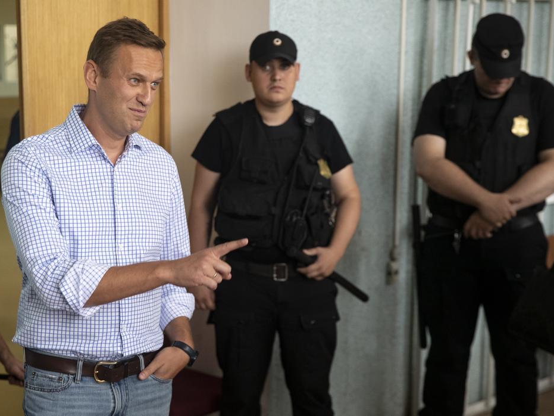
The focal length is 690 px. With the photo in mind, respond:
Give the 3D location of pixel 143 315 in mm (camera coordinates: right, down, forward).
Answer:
(-331, 266, 1720)

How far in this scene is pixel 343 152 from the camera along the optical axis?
2.90 m

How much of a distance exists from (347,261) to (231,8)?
1344mm

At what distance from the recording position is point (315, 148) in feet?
9.13

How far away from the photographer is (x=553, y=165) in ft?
9.72

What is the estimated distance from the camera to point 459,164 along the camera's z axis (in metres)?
3.05

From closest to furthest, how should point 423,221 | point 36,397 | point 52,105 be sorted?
point 36,397 → point 52,105 → point 423,221

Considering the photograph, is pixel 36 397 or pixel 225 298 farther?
pixel 225 298

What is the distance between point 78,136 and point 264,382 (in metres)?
1.56

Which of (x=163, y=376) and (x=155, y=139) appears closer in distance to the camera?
(x=163, y=376)

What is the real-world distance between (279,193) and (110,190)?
3.72ft

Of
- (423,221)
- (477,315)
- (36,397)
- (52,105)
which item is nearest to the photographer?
(36,397)

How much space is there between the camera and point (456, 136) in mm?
3073

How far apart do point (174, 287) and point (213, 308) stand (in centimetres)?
91

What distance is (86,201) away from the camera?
5.31 feet

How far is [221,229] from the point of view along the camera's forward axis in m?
2.76

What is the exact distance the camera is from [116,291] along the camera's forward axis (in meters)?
1.49

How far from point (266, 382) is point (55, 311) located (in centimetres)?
175

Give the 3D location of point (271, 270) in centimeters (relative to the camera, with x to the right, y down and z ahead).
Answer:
(-2, 25, 273)

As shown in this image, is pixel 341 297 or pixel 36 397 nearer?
pixel 36 397

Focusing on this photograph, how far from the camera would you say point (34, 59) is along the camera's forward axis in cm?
257

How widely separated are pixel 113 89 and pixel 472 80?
76.4 inches

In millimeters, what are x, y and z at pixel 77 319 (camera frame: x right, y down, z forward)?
(-463, 258, 1611)
